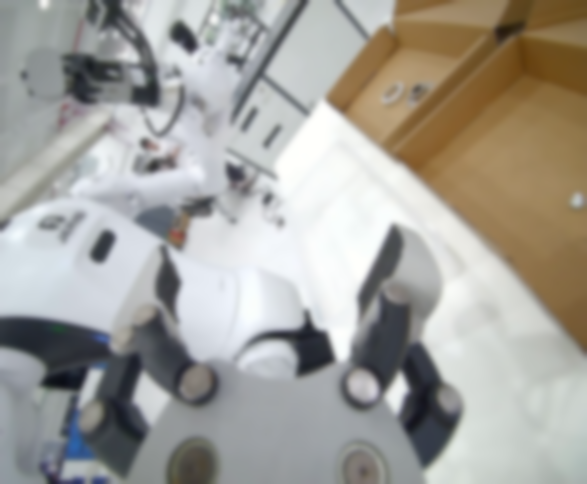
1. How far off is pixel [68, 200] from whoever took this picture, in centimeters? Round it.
The camera is 37 cm from pixel [68, 200].
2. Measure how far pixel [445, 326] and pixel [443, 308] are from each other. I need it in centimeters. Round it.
Around 2 cm, point to point.
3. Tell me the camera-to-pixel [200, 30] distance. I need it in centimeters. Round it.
I'd say 452 cm.
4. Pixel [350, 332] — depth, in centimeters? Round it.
I'd say 36 cm.
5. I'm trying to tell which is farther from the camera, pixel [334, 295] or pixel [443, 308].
Pixel [334, 295].
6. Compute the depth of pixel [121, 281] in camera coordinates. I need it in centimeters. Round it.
The camera is 35 cm from pixel [121, 281].
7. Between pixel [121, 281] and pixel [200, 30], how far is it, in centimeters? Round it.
637 cm
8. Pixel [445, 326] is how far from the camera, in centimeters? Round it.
I'd say 27 cm.
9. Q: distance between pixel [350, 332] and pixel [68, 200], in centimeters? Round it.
It comes to 54 cm.
